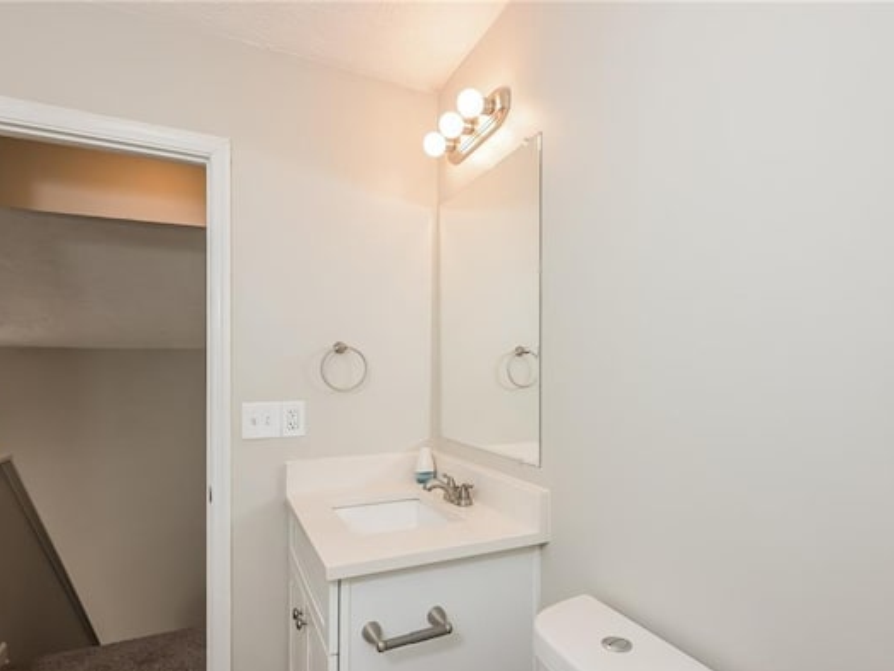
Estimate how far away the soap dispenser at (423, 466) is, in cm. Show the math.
Opposite edges: (422, 447), (426, 485)
Physical size ≈ 14.1 cm
Size in the image = √((426 − 422)² + (485 − 447)²) = 38 px
Focal length ≈ 530 px
Depth = focal length × physical size / size in the image = 530 × 14.1 / 38 = 196.7 cm
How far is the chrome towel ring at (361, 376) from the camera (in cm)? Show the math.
Opposite edges: (343, 341), (343, 393)
Physical size ≈ 18.3 cm
Size in the image = 393 − 341 = 52 px
Depth = focal length × physical size / size in the image = 530 × 18.3 / 52 = 186.5 cm
